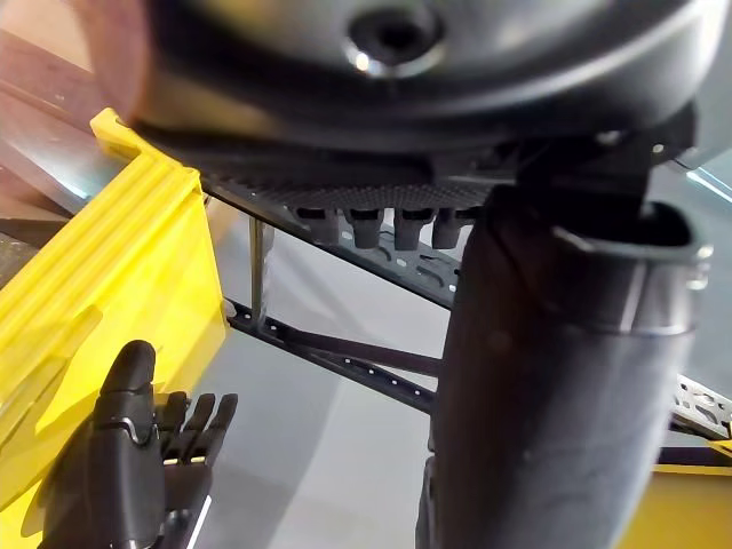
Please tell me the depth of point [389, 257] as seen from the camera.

33.0 cm

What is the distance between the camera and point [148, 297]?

30.6 cm

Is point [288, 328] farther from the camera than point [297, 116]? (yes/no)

yes

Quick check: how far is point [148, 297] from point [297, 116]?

32.9 cm

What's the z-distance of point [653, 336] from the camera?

4.6 cm

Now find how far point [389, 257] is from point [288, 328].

47.9 cm

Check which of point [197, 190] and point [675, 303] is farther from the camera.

point [197, 190]

